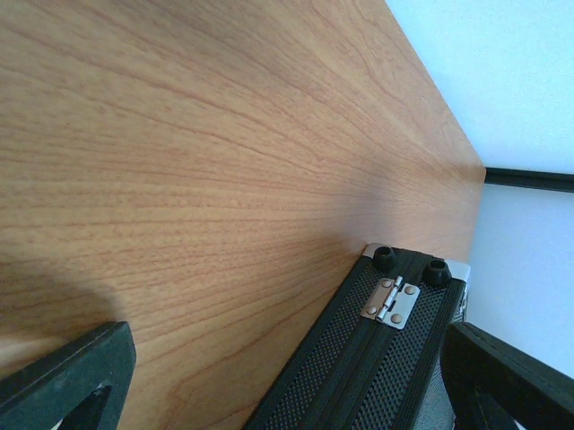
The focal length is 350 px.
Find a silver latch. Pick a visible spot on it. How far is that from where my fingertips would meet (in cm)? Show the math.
Where the fingertips would meet: at (286, 343), depth ≈ 9.5 cm
Silver latch: at (391, 302), depth ≈ 18.7 cm
Forward = object depth − fingertip depth = 18.7 − 9.5 = 9.2 cm
Right of the fingertips ≈ 5.7 cm
Down from the fingertips ≈ 1.1 cm
Total distance = √(forward² + right² + down²) = √(9.2² + 5.7² + 1.1²) = 10.9 cm
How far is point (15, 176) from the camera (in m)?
0.07
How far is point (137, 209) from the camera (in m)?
0.09
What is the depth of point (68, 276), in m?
0.08
